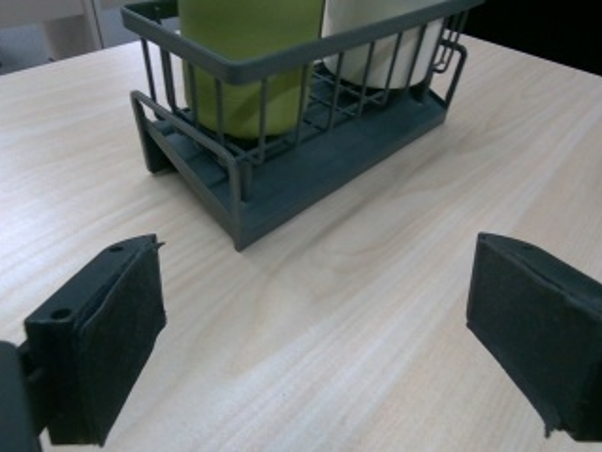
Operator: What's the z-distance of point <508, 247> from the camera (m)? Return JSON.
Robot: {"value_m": 0.089}
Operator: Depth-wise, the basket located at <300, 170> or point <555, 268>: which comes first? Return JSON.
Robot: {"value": "point <555, 268>"}
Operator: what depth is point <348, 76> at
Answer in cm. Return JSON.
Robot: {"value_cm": 28.5}
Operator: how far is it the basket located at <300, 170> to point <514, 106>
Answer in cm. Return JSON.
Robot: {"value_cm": 25.9}
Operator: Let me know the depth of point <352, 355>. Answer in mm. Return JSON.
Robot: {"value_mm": 188}
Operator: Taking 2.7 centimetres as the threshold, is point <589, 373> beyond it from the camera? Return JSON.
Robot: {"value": true}
